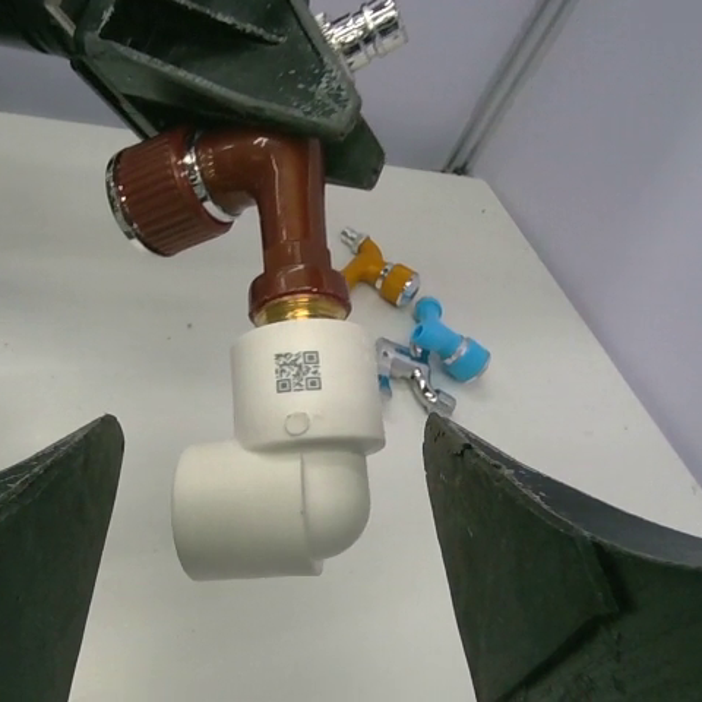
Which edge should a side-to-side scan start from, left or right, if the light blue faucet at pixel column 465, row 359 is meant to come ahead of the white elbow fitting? right
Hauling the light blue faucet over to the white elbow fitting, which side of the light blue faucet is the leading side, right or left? left
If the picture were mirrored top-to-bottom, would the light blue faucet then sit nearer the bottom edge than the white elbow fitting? yes
